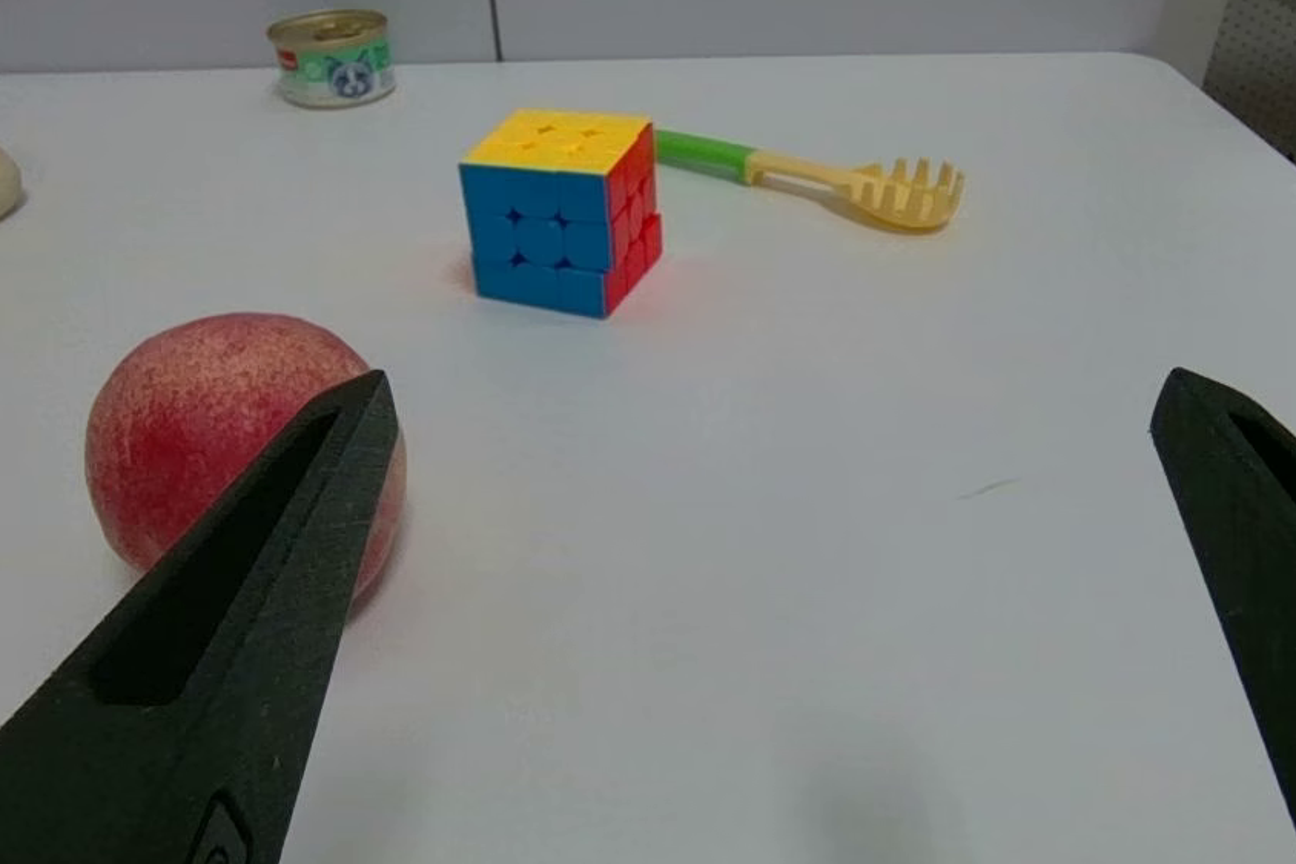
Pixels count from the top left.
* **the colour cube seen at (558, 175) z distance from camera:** 34.0 cm.
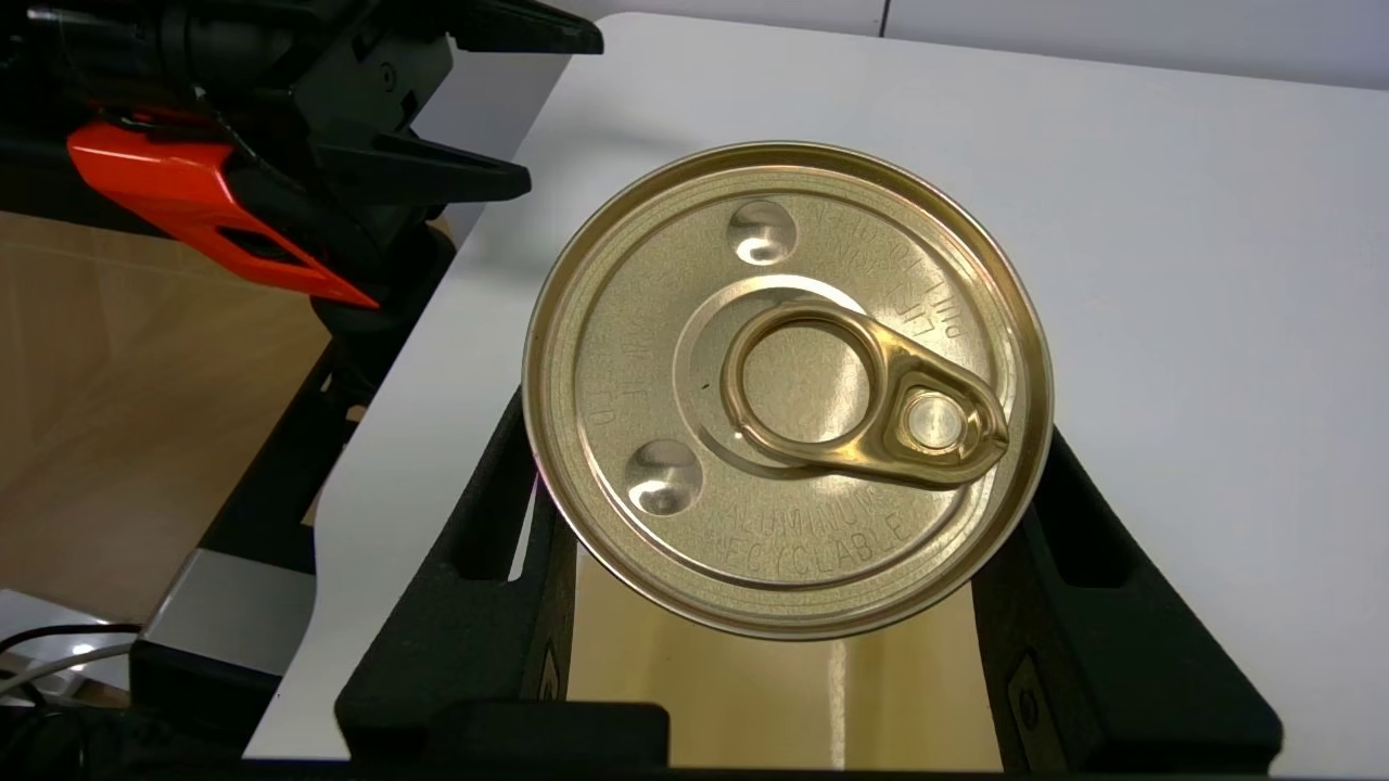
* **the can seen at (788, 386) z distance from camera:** 9.3 cm.
